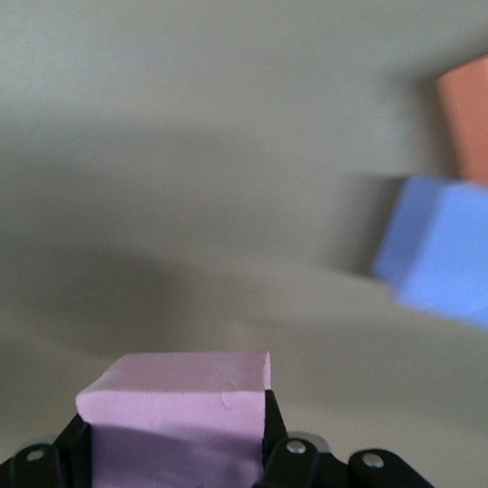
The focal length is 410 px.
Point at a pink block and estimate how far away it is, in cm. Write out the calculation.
Position in the image: (177, 420)
Edges: (92, 433), (263, 430)
Apparent span = √((263 - 92)² + (433 - 430)²) = 171 px
True span ≈ 5.3 cm
Distance = focal length · true span / apparent span = 410 · 5.3 / 171 = 12.7 cm
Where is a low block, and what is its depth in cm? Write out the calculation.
Position in the image: (464, 255)
Edges: (448, 318), (487, 187)
Apparent span = √((487 - 448)² + (318 - 187)²) = 137 px
True span ≈ 6.4 cm
Distance = focal length · true span / apparent span = 410 · 6.4 / 137 = 19.2 cm
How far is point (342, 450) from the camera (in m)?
0.296
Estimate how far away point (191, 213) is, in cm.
26.7
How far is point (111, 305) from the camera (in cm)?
29.6
